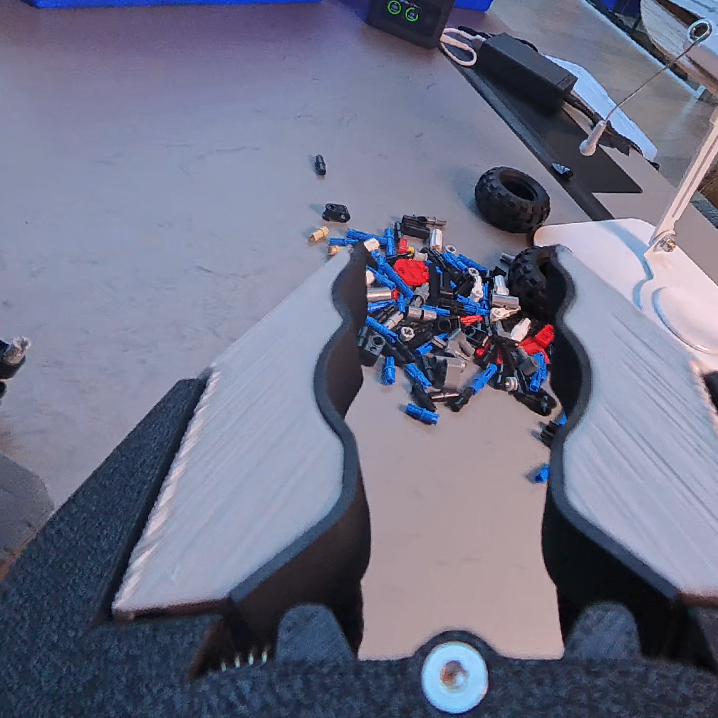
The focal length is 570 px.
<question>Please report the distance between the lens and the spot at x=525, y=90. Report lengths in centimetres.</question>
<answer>56.0 cm from the camera.</answer>
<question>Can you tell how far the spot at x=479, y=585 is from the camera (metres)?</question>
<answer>Looks like 0.229 m.</answer>
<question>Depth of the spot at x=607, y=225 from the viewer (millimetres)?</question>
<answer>That's 435 mm.</answer>
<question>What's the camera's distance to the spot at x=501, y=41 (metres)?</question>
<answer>0.576 m.</answer>
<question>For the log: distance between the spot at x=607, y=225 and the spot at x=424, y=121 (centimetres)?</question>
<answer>The distance is about 17.5 cm.</answer>
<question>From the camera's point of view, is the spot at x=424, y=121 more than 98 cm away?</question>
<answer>No.</answer>
